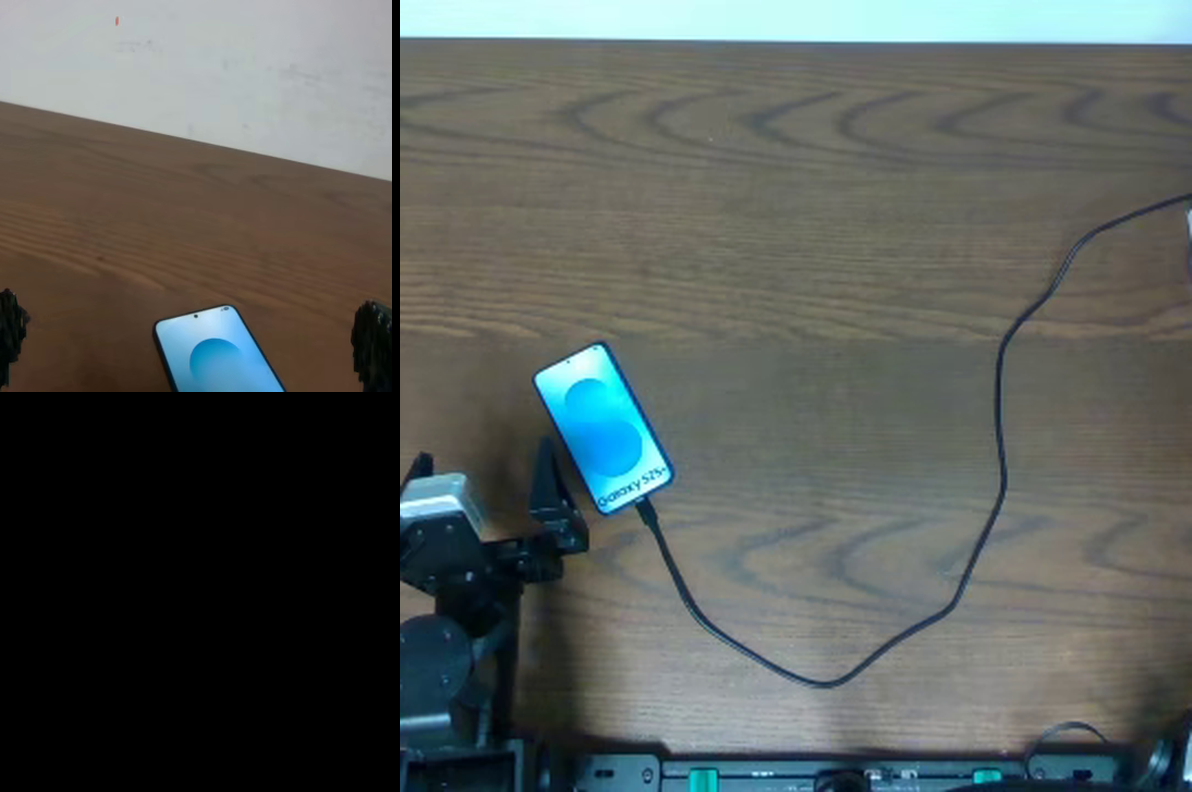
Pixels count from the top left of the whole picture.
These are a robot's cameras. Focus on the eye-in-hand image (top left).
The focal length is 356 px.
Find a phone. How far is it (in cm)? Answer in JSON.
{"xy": [185, 320], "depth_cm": 28.3}
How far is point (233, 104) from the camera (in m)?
0.573
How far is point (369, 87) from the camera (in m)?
0.538
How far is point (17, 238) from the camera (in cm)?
34.2
